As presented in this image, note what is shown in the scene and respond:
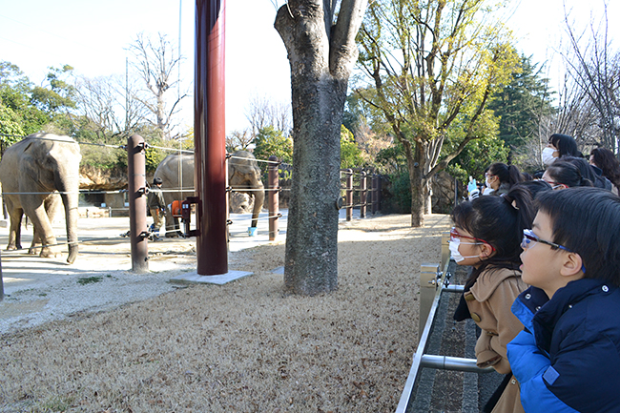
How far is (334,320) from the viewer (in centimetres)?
370

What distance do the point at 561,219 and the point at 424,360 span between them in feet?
2.56

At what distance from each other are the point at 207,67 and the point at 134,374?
4171mm

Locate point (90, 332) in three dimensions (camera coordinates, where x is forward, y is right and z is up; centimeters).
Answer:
(356, -190, -109)

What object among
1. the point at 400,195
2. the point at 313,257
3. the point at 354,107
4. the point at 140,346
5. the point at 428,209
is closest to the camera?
the point at 140,346

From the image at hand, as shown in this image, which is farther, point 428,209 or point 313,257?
point 428,209

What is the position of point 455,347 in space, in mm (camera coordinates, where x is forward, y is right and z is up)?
(2982, 1052, -1021)

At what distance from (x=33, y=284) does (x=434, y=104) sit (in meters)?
10.1

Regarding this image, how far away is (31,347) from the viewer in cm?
323

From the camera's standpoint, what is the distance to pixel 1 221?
13.2 metres

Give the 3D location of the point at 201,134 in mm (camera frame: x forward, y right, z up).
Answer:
(5664, -1488, 983)

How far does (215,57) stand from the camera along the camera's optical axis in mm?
5648

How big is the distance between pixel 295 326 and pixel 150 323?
4.43 feet

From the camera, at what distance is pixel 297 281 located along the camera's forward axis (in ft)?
15.3

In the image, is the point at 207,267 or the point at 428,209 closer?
the point at 207,267

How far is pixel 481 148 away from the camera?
20.0 metres

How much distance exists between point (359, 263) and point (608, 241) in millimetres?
5592

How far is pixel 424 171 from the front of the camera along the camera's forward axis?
502 inches

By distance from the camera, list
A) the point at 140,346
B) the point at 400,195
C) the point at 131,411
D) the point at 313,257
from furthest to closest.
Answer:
1. the point at 400,195
2. the point at 313,257
3. the point at 140,346
4. the point at 131,411

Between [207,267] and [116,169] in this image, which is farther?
[116,169]

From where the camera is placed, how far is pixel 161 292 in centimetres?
501

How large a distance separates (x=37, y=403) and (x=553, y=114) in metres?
19.2

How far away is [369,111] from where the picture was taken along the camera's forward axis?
12.5 metres
